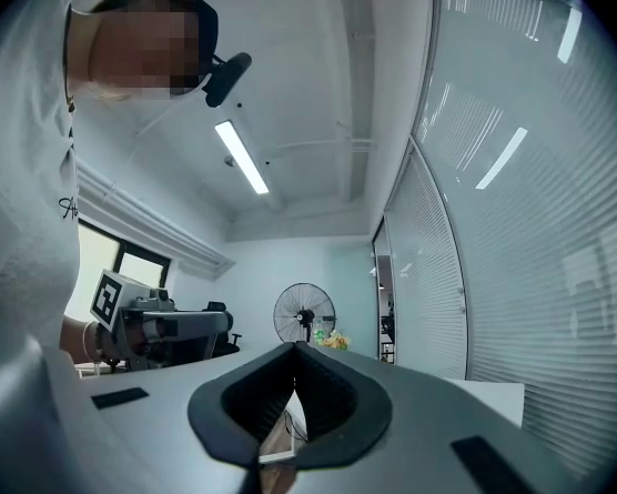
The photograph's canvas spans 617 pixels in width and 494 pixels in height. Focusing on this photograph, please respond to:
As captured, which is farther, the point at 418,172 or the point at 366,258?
the point at 366,258

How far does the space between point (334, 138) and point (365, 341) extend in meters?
3.169

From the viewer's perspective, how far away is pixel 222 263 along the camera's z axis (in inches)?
130.71

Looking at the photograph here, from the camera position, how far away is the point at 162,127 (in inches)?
66.99

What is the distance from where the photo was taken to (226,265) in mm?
3293

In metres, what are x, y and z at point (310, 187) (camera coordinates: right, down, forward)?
(0.041, -1.201, 3.298)

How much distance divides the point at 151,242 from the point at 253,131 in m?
2.295

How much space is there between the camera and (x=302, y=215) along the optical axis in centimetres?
347.4

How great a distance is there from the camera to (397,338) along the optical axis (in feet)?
4.965

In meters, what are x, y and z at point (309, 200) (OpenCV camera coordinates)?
(0.018, -1.012, 3.605)

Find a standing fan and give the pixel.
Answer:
(304, 312)

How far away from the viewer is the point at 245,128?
2.069 m

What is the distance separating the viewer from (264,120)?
2.016 metres

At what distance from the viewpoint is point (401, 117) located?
1.233 meters

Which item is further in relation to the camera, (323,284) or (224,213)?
(224,213)

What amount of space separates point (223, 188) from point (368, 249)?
9.863ft

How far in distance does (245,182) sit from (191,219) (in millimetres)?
1214

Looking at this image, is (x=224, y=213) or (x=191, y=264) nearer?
(x=191, y=264)
